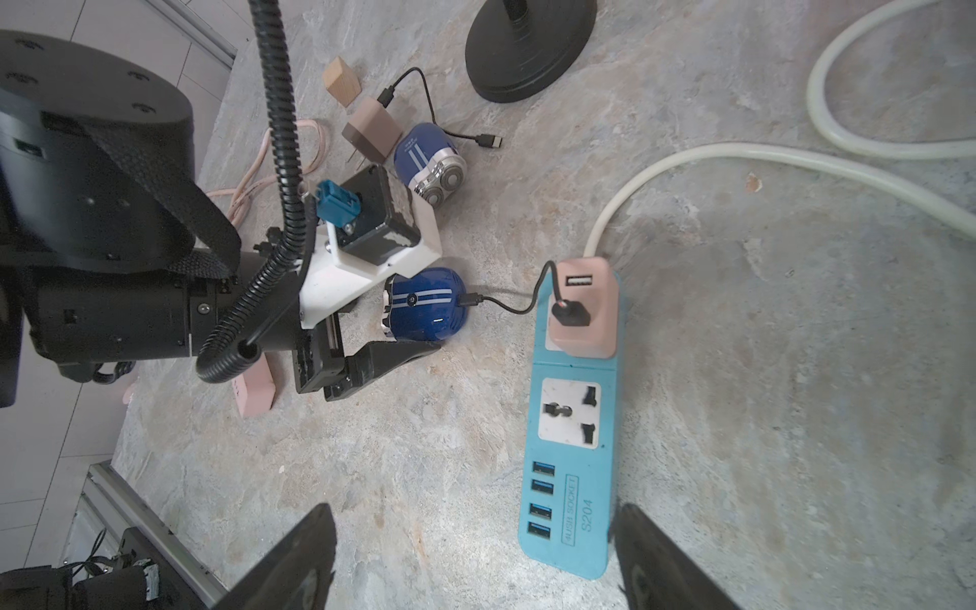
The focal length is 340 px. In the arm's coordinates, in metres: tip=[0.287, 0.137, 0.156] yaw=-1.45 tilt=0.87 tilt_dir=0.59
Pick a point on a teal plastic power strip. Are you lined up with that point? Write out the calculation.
Teal plastic power strip: at (576, 450)
Going straight down, the gripper lands at: (573, 475)
Error right in the image ≈ 0.003 m
Error up in the image ≈ 0.013 m
Image right, in the arm's axes = (cos(yaw), sin(yaw)) = (cos(-1.45), sin(-1.45)) = (0.121, -0.993)
Image up, in the arm's axes = (-sin(yaw), cos(yaw)) = (0.993, 0.121)
Move = error right × image right + error up × image up = 0.003 × (0.121, -0.993) + 0.013 × (0.993, 0.121) = (0.013, -0.001) m
New position = tip + move = (0.287, 0.137) + (0.013, -0.001) = (0.300, 0.136) m
Distance to move = √(0.013² + (-0.001)²) = 0.013 m
Lined up (within 0.02 m)? 0.013 < 0.02, so yes
